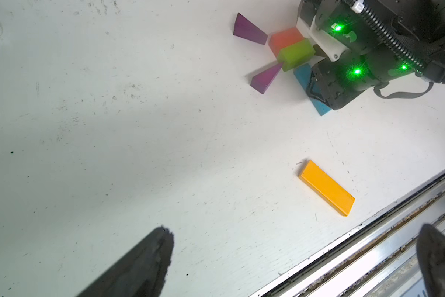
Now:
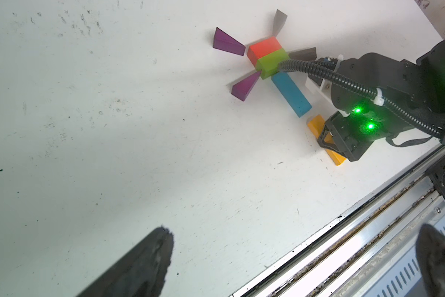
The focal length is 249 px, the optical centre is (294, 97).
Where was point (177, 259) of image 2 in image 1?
[184, 260]
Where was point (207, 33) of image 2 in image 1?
[227, 18]
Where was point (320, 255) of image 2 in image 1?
[337, 265]
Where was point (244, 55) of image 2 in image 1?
[266, 44]
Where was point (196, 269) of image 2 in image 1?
[206, 271]
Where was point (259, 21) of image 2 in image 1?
[283, 8]
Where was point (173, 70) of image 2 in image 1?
[191, 57]
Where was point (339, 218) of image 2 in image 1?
[358, 226]
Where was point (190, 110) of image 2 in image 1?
[207, 100]
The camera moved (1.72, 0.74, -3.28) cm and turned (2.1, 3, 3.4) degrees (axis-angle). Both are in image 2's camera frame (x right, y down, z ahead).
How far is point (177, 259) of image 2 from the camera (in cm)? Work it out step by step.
In image 1: (184, 260)
Lens distortion: small, but non-square pixels can throw off triangulation
Depth ~ 32.5 cm
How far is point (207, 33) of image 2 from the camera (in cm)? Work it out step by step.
In image 1: (227, 18)
Lens distortion: small, but non-square pixels can throw off triangulation
Depth ~ 47.9 cm
